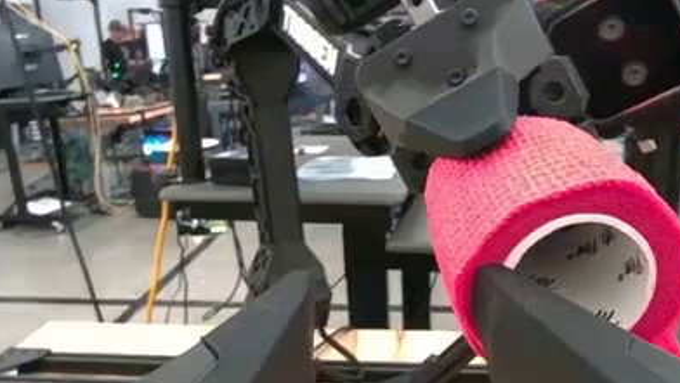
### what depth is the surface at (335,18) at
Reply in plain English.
From where the picture was taken, the surface at (335,18) is about 7.9 in away.

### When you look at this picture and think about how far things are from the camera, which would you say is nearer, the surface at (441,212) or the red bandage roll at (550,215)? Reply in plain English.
Checking the surface at (441,212) against the red bandage roll at (550,215), the one with less depth is the red bandage roll at (550,215).

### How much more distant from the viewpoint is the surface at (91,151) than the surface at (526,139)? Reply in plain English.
How much farther the surface at (91,151) is than the surface at (526,139) from the camera: 160.8 in.

